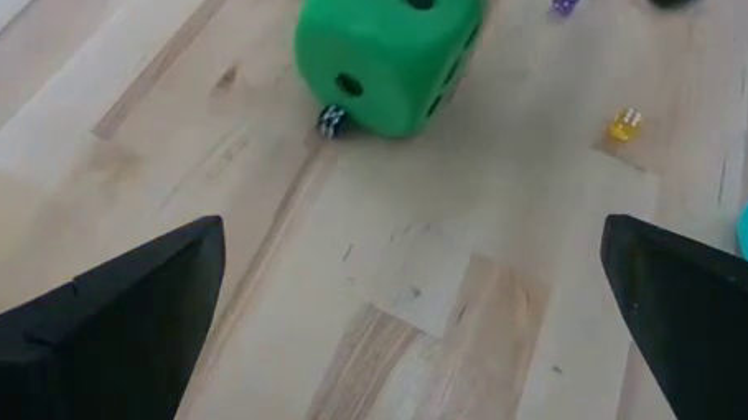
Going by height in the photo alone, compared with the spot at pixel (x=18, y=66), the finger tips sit lower.
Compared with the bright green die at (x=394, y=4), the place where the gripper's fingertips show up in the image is lower.
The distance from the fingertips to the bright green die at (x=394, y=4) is 17.0 centimeters.
